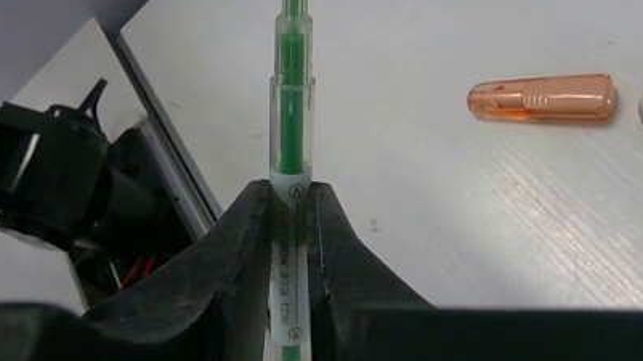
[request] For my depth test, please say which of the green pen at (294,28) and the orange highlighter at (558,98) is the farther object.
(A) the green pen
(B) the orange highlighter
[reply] B
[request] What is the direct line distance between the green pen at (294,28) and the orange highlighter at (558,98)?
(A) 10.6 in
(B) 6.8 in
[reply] A
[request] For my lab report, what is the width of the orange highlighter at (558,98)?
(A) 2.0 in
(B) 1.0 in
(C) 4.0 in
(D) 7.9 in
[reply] B
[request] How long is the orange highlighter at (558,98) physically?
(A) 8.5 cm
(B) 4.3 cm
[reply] A
